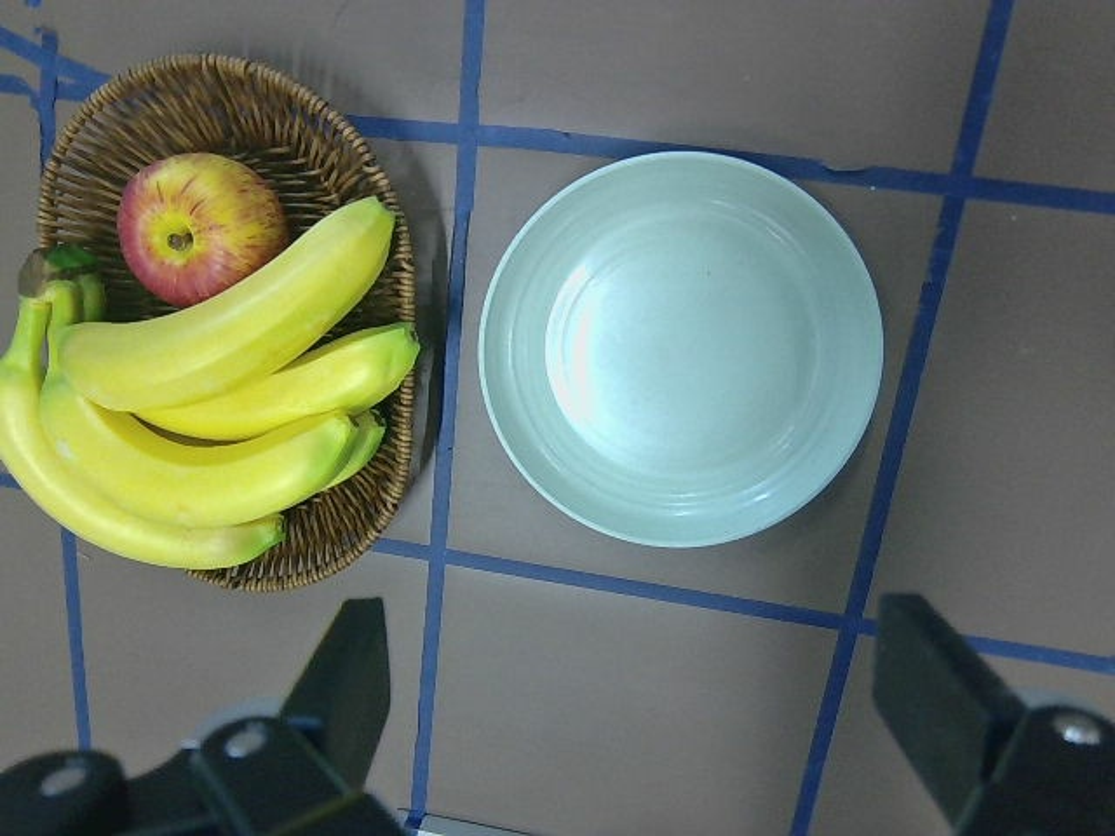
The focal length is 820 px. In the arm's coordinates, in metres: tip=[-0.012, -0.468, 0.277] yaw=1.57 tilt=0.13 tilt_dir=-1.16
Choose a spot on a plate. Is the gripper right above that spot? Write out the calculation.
Plate: at (680, 349)
Where the gripper would land: (667, 356)
Error right in the image ≈ 0.007 m
Error up in the image ≈ 0.003 m
Image right, in the arm's axes = (cos(yaw), sin(yaw)) = (cos(1.57), sin(1.57)) = (0.001, 1.000)
Image up, in the arm's axes = (-sin(yaw), cos(yaw)) = (-1.000, 0.001)
Move = error right * image right + error up * image up = 0.007 * (0.001, 1.000) + 0.003 * (-1.000, 0.001) = (-0.003, 0.007) m
Target = tip + move = (-0.012, -0.468) + (-0.003, 0.007) = (-0.015, -0.461) m
Length of the move = sqrt((-0.003)^2 + 0.007^2) = 0.008 m
Lined up (within 0.02 m)? 0.008 < 0.02, so yes
